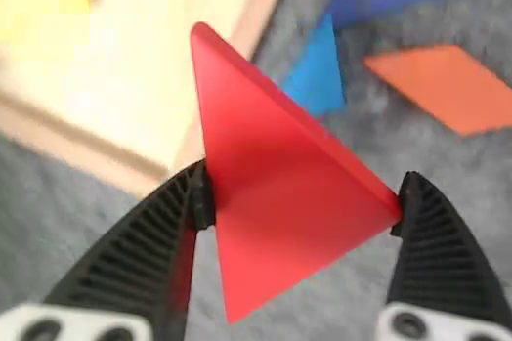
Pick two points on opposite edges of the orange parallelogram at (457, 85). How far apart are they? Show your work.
True size ≈ 2.6 cm
Opposite edges: (434, 117), (476, 61)
Size in the image = sqrt((476 - 434)^2 + (117 - 61)^2) = 70 px
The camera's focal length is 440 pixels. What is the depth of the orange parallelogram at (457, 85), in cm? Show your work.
Depth = focal length * true size / size in the image = 440 * 2.6 / 70 = 16.3 cm
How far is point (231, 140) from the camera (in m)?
0.107
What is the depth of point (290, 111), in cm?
10.0
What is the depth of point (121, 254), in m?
0.089
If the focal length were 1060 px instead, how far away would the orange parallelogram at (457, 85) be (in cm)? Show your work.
Depth = focal length * true size / size in the image = 1060 * 2.6 / 70 = 39.4 cm
